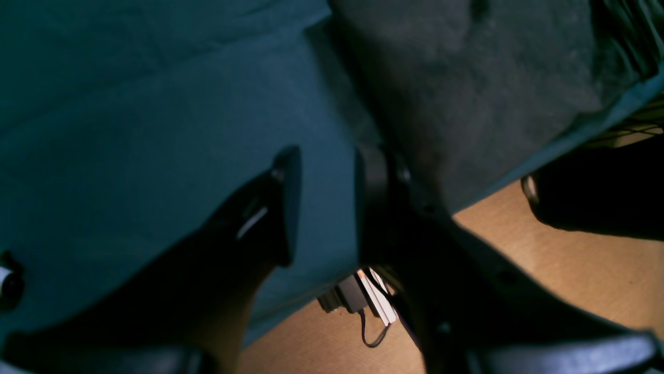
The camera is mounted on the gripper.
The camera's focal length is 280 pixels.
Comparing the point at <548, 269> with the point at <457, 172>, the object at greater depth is the point at <548, 269>.
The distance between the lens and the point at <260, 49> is 7 inches.
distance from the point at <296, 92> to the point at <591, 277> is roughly 55 inches
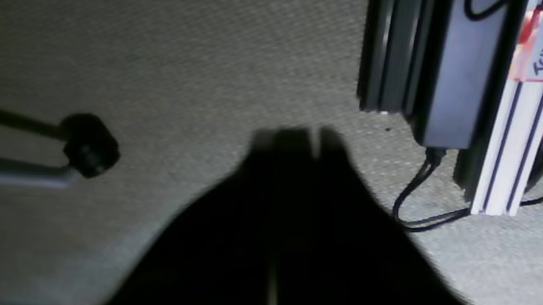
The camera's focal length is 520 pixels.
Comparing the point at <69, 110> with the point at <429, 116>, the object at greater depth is the point at <69, 110>.
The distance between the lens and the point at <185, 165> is 30 inches.
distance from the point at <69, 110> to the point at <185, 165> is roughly 7 inches
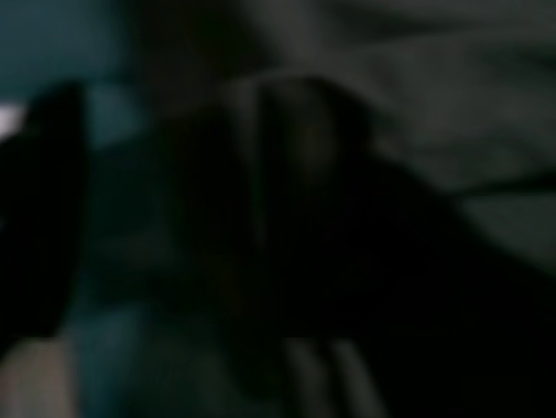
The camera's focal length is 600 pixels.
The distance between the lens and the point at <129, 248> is 6 inches.
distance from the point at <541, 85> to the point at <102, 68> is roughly 4 inches
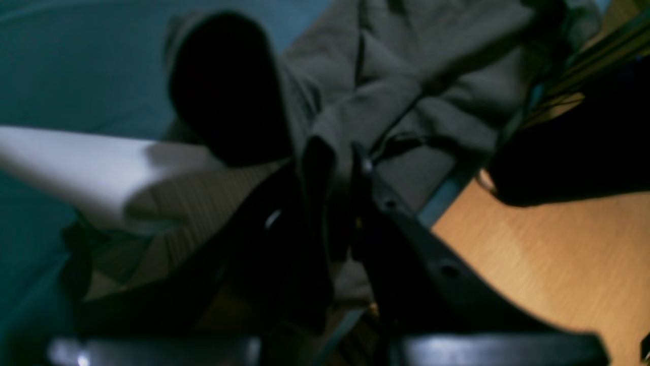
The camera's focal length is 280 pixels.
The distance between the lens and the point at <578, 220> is 42 inches.
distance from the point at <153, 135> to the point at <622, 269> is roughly 63 inches
